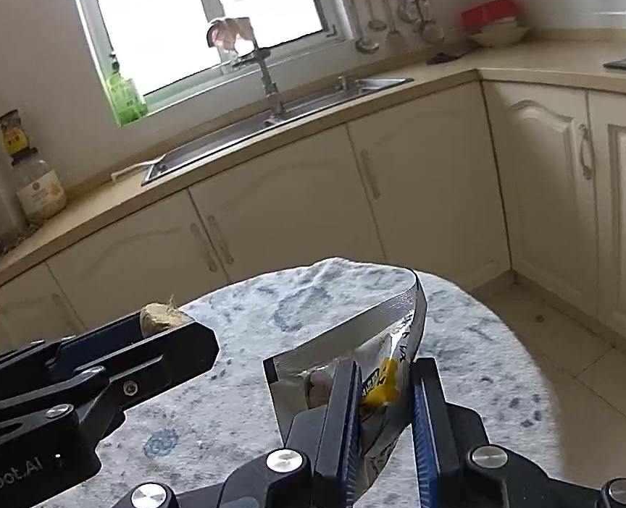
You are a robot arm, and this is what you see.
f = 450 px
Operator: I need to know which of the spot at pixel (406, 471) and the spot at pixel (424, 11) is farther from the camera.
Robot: The spot at pixel (424, 11)
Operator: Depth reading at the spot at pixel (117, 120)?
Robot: 1.366 m
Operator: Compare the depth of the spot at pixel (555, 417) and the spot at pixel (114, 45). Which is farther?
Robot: The spot at pixel (114, 45)
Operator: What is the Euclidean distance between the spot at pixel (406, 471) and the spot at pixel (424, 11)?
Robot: 1.685 m
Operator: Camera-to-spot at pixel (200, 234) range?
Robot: 1.077 m
